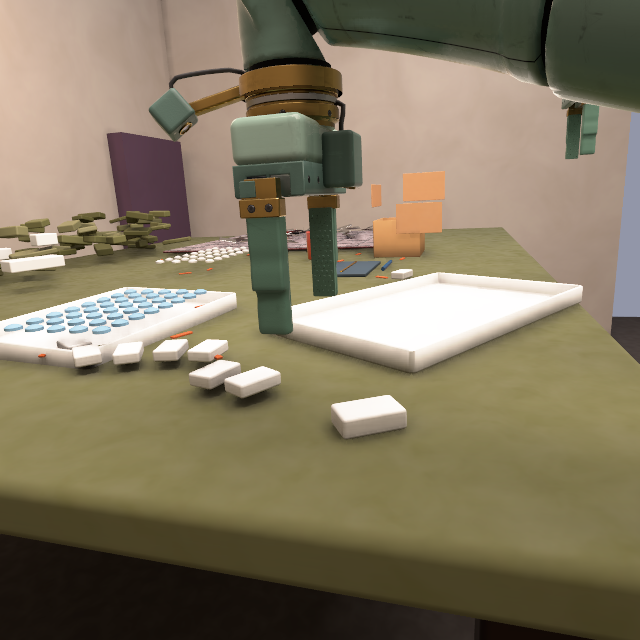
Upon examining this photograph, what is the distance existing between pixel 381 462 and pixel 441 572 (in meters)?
0.09

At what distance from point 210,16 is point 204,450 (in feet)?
11.85

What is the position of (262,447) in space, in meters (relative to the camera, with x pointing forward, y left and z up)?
(0.383, 0.045, -0.099)

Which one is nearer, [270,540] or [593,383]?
[270,540]

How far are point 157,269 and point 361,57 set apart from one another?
2277 mm

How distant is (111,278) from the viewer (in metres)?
1.36

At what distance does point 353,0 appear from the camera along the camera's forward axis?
0.25m

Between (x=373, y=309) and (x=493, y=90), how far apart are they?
2.66 meters

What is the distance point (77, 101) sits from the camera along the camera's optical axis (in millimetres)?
2621

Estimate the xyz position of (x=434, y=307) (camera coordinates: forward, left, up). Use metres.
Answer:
(0.792, -0.185, 0.020)

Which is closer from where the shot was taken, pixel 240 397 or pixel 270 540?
pixel 270 540

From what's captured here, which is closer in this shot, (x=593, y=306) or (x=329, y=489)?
(x=329, y=489)

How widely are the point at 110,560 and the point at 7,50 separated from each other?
87.89 inches

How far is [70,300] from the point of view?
1.06 metres

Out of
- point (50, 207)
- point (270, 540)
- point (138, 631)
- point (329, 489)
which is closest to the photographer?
point (270, 540)

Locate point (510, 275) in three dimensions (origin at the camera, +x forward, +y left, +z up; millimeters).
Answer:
(1071, -416, 97)

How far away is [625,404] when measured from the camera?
42.3cm

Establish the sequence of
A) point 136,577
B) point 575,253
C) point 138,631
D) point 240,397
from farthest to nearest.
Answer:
point 575,253, point 136,577, point 138,631, point 240,397

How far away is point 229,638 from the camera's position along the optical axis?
107.7 centimetres

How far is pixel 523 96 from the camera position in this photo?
2869 mm

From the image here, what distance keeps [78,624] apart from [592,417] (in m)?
1.24

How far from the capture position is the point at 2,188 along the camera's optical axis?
220.5 centimetres

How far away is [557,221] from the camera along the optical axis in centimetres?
298.2
